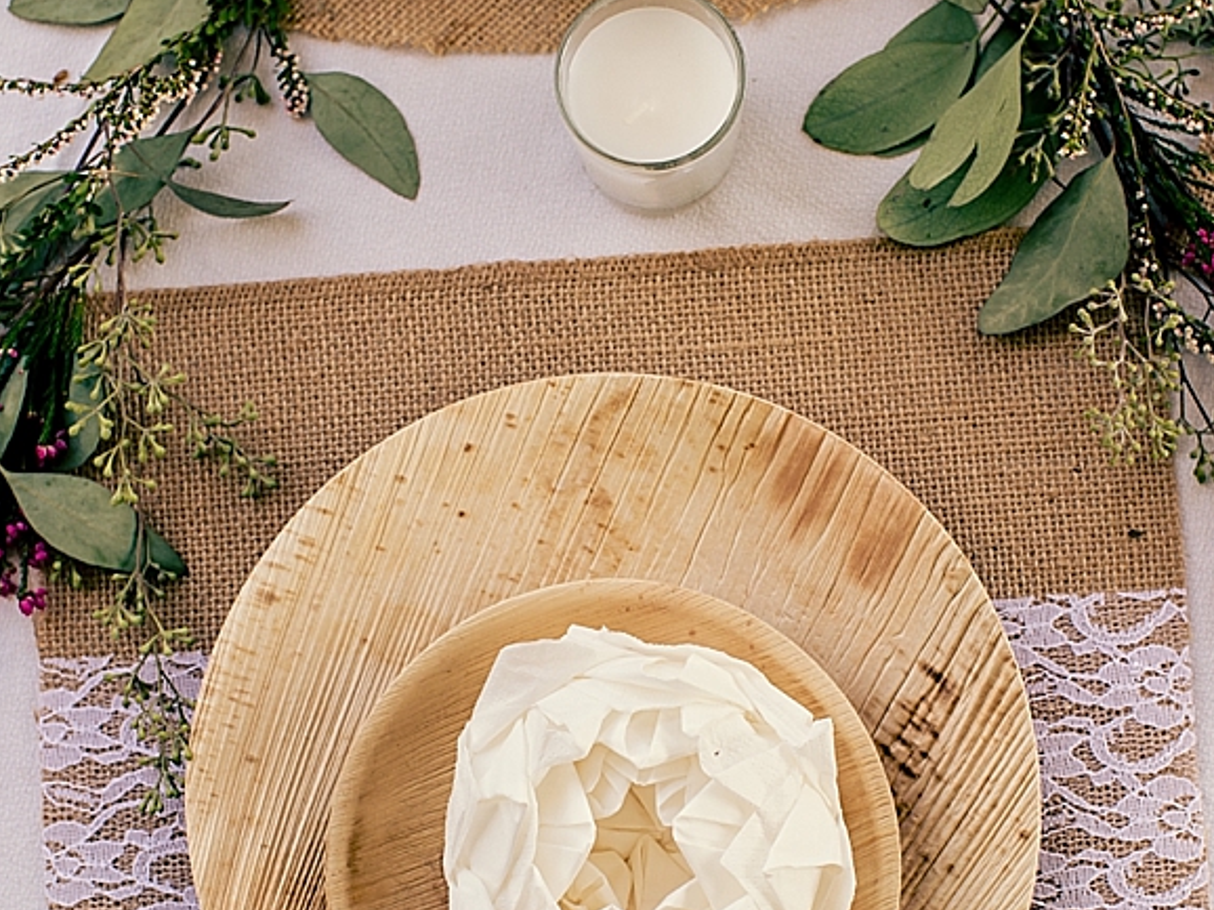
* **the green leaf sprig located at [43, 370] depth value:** 63.4 centimeters.
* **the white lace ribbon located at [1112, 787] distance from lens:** 62.1 centimeters.
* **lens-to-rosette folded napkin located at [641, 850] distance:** 54.6 centimeters.
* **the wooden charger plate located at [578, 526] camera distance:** 59.9 centimeters.
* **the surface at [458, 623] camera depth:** 59.6 centimeters.
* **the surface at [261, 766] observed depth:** 59.6 centimeters.
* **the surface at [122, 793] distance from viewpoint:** 63.3 centimeters.
